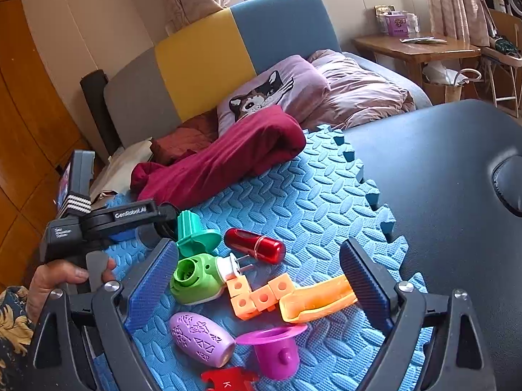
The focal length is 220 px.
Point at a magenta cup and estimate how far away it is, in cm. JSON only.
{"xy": [276, 350], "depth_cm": 12.4}
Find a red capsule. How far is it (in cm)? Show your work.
Location: (254, 244)
Endpoints: (250, 256), (258, 234)
Span in the image = √((258 - 250)² + (256 - 234)²) = 23 px
Physical span ≈ 2.4 cm
Depth = focal length · physical span / span in the image = 220 · 2.4 / 23 = 23.0 cm
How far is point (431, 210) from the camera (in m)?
0.201
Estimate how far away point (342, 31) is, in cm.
94.2
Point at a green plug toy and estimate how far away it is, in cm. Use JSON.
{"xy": [195, 280], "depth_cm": 19.3}
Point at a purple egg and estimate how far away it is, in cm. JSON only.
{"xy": [200, 338], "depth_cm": 15.2}
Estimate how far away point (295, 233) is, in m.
0.243
